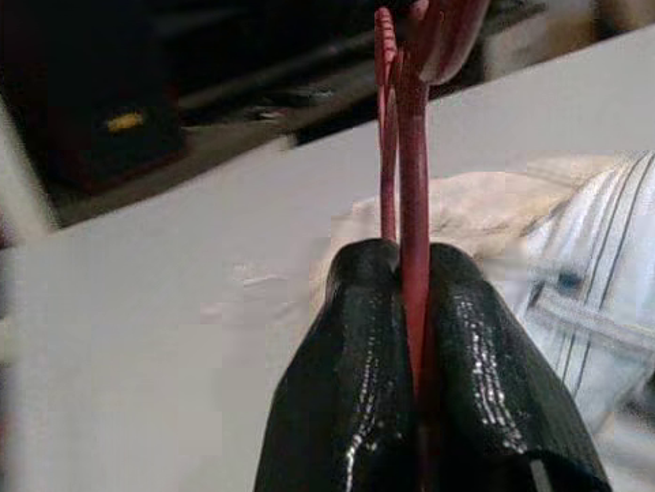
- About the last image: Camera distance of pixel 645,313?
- 0.187 m
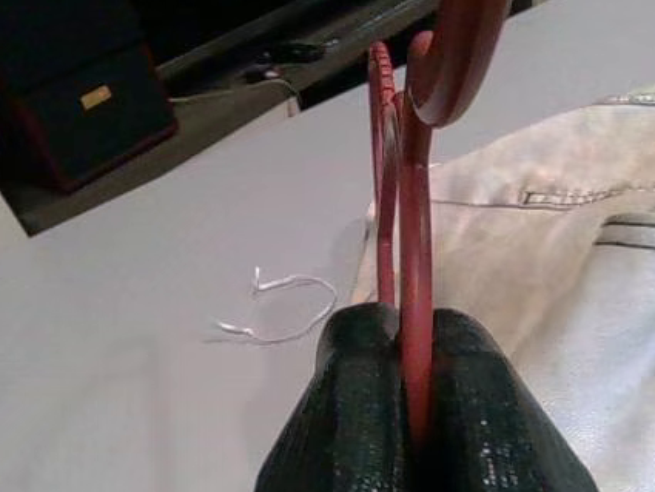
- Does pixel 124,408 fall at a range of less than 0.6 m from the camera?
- Yes
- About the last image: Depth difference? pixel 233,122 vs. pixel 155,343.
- 0.711 m
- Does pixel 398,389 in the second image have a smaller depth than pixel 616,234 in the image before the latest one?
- Yes
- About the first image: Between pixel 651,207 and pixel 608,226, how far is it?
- 0.017 m
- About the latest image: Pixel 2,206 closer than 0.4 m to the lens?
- No
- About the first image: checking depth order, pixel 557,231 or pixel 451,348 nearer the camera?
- Pixel 451,348
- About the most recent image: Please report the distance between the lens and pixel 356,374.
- 0.071 m
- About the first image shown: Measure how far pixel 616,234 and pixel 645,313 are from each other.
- 0.030 m
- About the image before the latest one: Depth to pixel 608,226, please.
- 0.201 m
